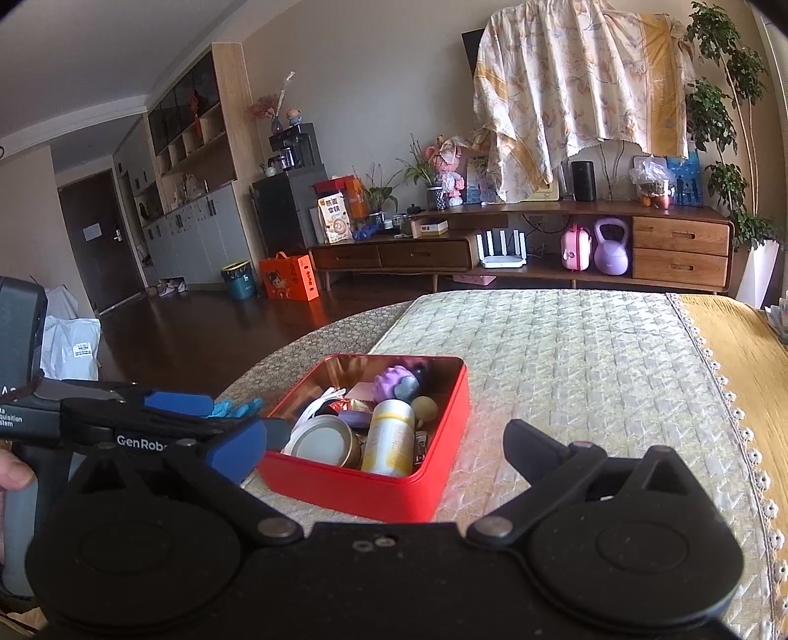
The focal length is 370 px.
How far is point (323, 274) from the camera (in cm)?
252.5
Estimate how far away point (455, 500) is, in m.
0.30
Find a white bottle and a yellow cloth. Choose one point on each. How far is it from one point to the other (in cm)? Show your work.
White bottle: at (392, 427), depth: about 33.1 cm
Yellow cloth: at (567, 74), depth: about 128.9 cm
Offset in the image plane: about 161.9 cm
Depth offset = 128.9 - 33.1 = 95.8 cm
Distance = sqrt(offset in the image plane^2 + depth offset^2) = sqrt(161.9^2 + 95.8^2) = 188.1 cm
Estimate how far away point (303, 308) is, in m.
2.36
